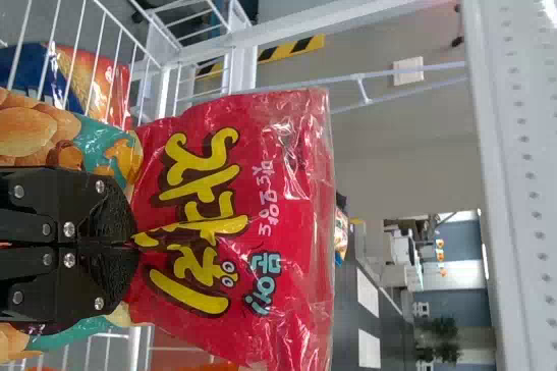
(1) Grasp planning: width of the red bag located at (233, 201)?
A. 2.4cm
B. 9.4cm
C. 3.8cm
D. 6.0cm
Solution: B.
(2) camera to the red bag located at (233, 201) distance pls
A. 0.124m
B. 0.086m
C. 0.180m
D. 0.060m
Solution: C.
